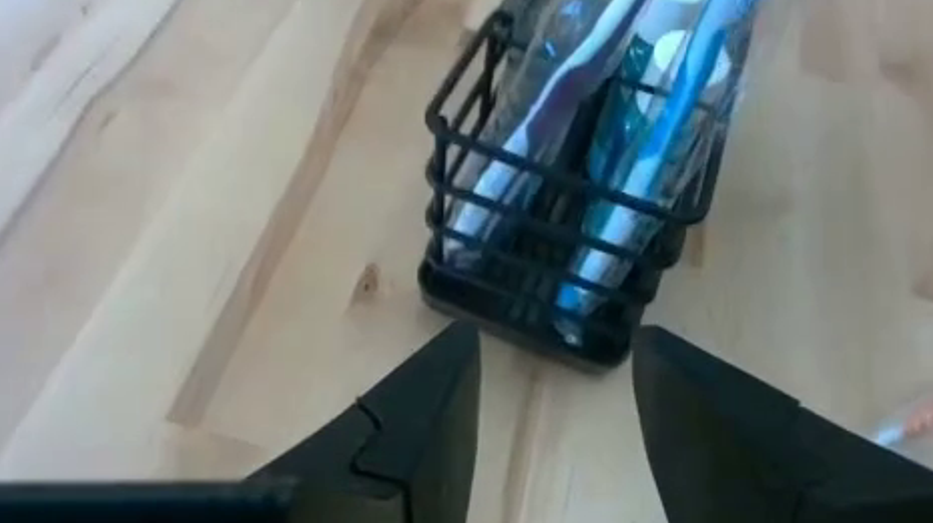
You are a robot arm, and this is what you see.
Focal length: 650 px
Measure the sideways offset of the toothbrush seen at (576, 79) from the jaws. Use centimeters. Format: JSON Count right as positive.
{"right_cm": 1.6}
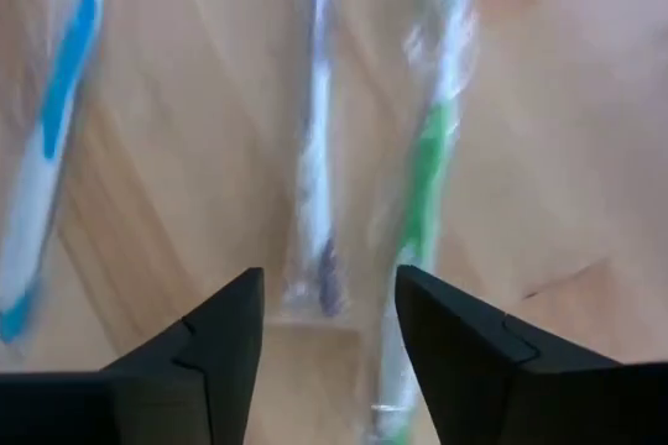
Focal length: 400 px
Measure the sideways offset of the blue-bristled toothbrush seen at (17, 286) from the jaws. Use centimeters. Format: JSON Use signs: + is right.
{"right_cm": -10.3}
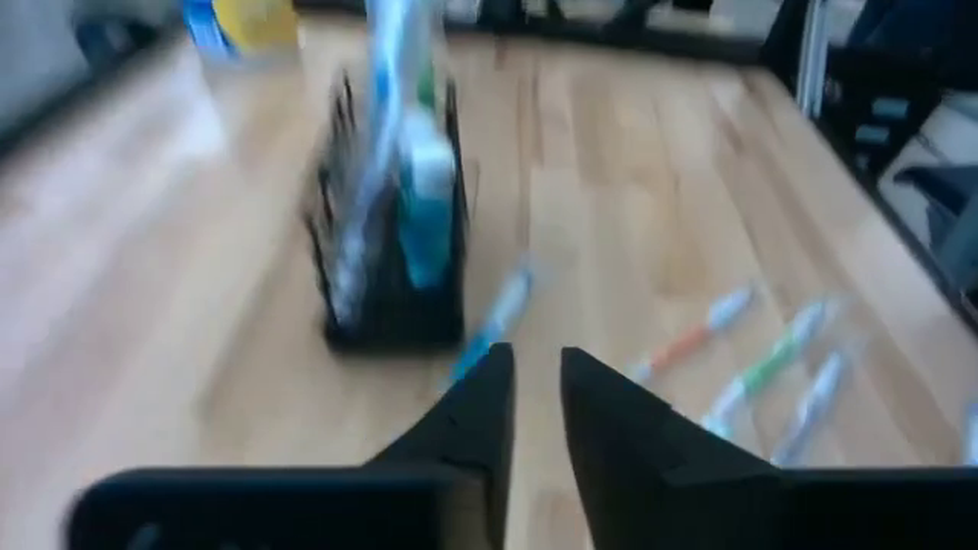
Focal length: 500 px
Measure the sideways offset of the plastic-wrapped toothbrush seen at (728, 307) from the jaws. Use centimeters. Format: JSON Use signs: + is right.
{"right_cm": 17.1}
